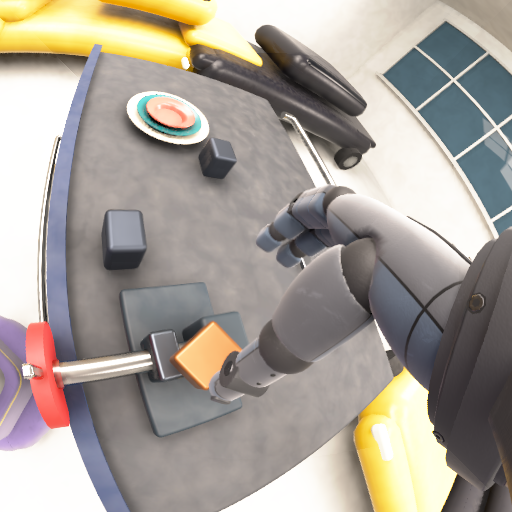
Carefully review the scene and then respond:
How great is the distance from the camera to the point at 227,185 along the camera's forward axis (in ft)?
1.641

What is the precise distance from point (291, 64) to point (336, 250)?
112.44 inches

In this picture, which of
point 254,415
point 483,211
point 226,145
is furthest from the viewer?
point 483,211

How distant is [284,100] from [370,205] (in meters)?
2.774

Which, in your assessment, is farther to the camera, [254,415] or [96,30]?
[96,30]

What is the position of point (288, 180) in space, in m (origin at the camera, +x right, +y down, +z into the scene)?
(0.084, -0.195, 0.646)

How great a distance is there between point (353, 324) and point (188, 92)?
2.387 feet

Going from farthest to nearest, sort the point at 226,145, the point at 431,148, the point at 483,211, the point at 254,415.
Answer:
the point at 431,148 → the point at 483,211 → the point at 226,145 → the point at 254,415

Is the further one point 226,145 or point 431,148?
point 431,148

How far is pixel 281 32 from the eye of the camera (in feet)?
7.588

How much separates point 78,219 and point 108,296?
4.66 inches

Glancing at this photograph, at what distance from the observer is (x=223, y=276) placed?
398 mm

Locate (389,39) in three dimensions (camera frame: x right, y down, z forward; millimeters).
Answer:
(3083, -4999, 3920)

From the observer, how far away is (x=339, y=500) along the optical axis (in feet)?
4.022

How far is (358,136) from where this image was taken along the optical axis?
3273mm

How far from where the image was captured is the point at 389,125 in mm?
4453

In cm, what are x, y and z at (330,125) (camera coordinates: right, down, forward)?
(93.4, -163.6, 287.4)

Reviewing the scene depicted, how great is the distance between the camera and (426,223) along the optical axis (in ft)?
13.450

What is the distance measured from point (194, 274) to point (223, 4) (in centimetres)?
486.9

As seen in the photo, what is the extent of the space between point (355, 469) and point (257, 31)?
15.442 feet

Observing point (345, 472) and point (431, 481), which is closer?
point (431, 481)

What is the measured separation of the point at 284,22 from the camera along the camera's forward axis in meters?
3.391

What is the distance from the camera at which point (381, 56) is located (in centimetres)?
422.5
